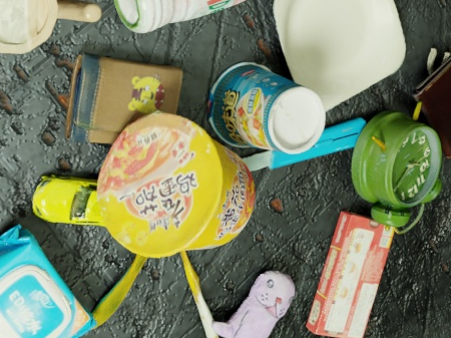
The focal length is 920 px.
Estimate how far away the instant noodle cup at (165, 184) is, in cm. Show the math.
Edge pixels: (96, 189), (255, 189)
Real span across the line of sight ≈ 16.0 cm
Span in pixels = 255 - 96 = 159 px
Distance from the camera = focal length · real span / span in pixels = 920 · 16.0 / 159 = 92.6 cm
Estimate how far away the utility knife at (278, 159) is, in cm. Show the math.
Edge pixels: (245, 163), (366, 122)
Real span across the line of sight ≈ 14.9 cm
Span in pixels = √((366 - 245)² + (163 - 122)²) = 128 px
Distance from the camera = focal length · real span / span in pixels = 920 · 14.9 / 128 = 107.1 cm
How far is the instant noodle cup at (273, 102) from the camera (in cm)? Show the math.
Edge pixels: (208, 109), (325, 109)
Real span across the line of sight ≈ 12.6 cm
Span in pixels = 325 - 208 = 117 px
Distance from the camera = focal length · real span / span in pixels = 920 · 12.6 / 117 = 99.1 cm
